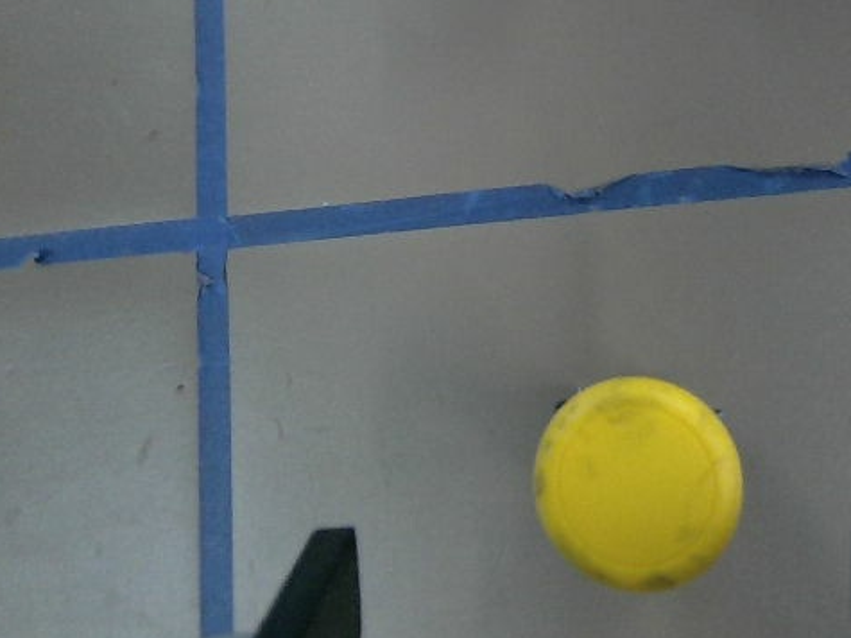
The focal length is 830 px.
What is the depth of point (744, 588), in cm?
21.7
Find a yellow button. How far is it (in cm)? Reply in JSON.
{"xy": [636, 477], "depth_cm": 15.0}
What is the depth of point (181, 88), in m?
0.26
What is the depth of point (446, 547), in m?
0.23
